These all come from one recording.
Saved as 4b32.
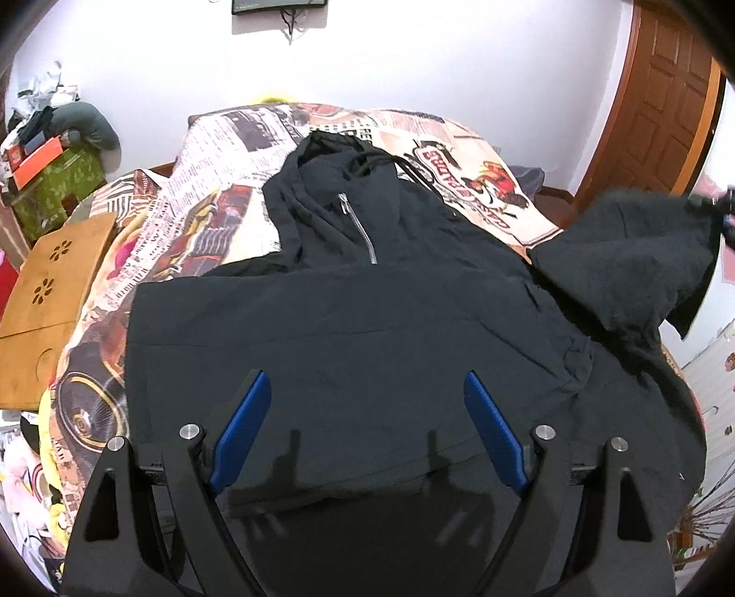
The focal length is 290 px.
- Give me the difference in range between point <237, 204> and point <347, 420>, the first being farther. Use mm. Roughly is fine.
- 192 millimeters
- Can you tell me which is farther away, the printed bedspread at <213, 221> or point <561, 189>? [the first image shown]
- Point <561, 189>
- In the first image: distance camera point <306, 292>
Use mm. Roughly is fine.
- 264 millimeters
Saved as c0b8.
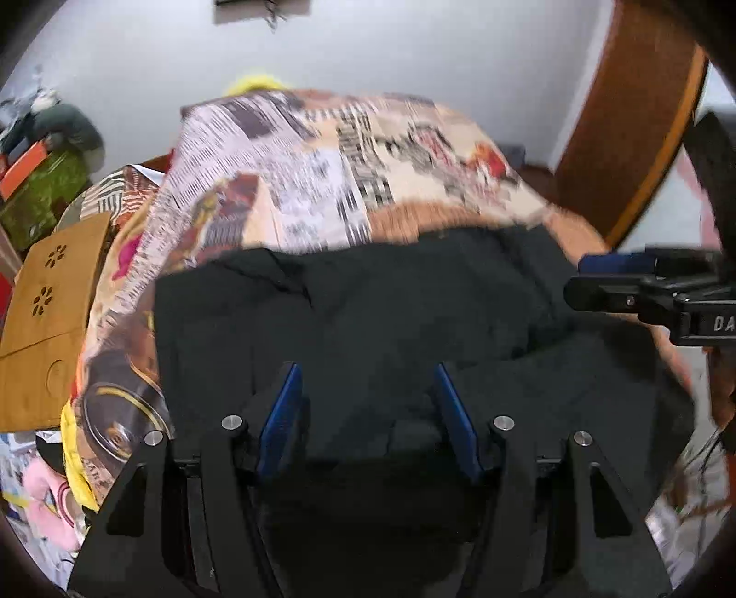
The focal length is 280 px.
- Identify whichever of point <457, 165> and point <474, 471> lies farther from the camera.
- Point <457, 165>
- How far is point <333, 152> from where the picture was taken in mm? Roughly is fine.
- 454 millimeters
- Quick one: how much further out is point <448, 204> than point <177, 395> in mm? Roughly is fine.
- 175 millimeters
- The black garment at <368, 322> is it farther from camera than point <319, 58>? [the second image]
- No
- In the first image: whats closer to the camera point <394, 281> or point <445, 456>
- Point <445, 456>
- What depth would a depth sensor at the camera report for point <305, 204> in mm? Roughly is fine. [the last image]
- 386 millimeters
